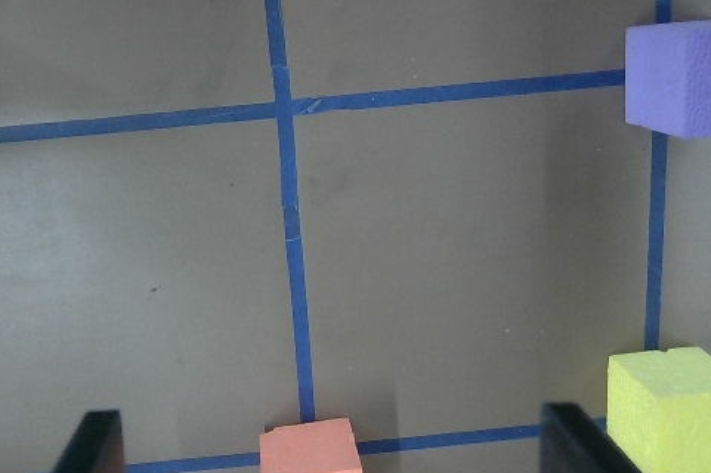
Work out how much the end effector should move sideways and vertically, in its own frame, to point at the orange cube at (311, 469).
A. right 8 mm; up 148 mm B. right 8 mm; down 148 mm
B
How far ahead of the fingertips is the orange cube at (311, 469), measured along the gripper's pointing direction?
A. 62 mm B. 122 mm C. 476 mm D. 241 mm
D
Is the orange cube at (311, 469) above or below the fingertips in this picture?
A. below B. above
A
